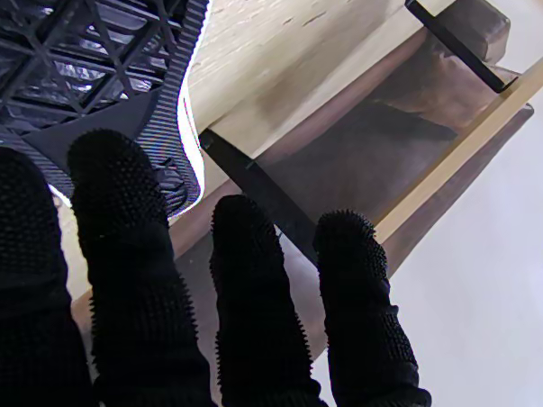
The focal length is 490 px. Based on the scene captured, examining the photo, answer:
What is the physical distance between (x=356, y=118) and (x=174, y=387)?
23.78 inches

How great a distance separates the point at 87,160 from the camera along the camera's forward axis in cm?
8.8

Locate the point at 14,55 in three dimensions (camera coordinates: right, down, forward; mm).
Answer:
(-65, -37, 123)

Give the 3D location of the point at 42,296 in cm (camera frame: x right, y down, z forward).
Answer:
(-3.6, 1.5, 7.7)

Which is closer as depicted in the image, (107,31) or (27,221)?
(27,221)

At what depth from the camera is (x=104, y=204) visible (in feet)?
0.279

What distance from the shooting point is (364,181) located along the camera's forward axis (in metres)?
0.614

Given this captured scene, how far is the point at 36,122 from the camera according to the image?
5.83 inches

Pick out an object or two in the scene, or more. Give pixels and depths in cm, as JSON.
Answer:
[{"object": "black ribbed sole", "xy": [35, 31], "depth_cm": 12.1}]

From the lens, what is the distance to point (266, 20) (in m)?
0.333

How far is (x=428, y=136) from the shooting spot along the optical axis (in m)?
0.664

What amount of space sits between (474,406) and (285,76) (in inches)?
15.84

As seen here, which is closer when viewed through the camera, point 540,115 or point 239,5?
point 239,5

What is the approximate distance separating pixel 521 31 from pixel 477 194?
32.1 centimetres

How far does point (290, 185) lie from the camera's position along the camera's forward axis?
0.590 metres

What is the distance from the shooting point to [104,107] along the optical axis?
0.159 metres

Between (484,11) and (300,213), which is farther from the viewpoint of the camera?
(484,11)

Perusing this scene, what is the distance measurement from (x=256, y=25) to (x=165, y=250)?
269mm
